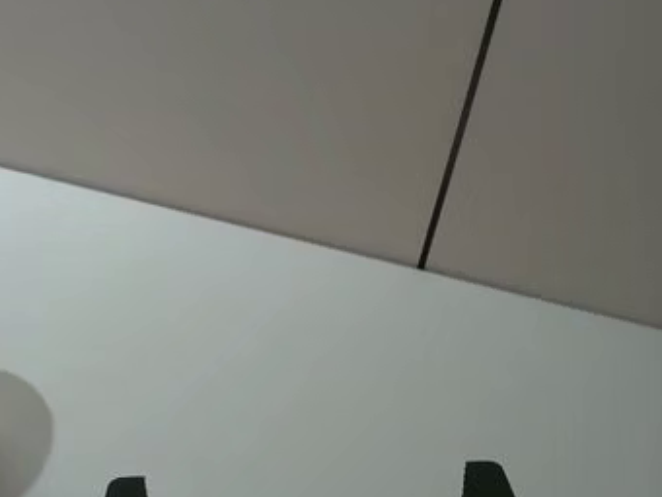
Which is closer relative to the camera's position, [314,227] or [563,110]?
[563,110]

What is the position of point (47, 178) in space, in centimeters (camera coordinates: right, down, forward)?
(-19.2, -4.7, 51.1)

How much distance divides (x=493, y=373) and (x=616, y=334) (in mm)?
88

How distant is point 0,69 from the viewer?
464 millimetres

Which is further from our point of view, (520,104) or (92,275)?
(92,275)

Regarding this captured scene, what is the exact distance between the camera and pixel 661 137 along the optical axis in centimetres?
39.7

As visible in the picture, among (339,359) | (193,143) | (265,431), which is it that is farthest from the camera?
(193,143)

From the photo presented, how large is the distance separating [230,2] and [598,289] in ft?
0.883

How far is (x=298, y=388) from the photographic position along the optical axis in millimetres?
404

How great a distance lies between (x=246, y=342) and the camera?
42.3cm

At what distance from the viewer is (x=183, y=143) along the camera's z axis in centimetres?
46.8

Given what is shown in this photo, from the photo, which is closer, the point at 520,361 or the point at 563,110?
the point at 563,110

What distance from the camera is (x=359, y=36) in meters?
0.400

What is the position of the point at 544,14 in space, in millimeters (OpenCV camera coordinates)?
(101, -111, 372)

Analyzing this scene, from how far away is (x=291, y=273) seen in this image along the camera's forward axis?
0.468 m

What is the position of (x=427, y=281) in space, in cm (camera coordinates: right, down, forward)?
(5.9, 2.1, 47.6)

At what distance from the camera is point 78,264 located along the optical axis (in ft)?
1.484

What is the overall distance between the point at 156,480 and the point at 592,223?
0.896 feet

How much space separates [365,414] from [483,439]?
2.44 inches

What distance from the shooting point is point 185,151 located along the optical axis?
472 mm

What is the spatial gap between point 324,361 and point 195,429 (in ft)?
0.268

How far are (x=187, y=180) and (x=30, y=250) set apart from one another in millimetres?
106

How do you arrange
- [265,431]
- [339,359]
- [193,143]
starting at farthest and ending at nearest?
[193,143]
[339,359]
[265,431]
